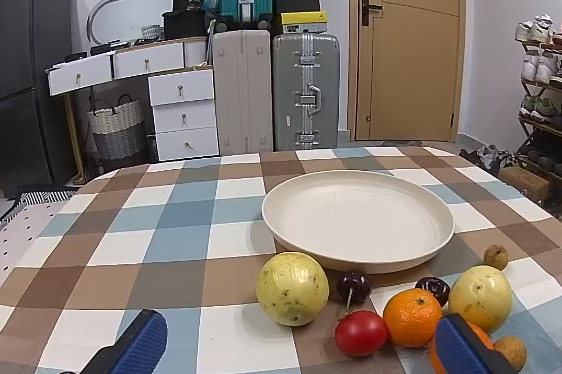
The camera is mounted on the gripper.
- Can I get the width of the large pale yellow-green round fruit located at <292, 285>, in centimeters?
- 4.7 cm
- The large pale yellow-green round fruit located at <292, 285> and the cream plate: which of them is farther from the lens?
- the cream plate
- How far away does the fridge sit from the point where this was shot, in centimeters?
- 136.6 cm
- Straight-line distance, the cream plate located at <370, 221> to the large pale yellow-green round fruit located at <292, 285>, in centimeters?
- 17.1 cm
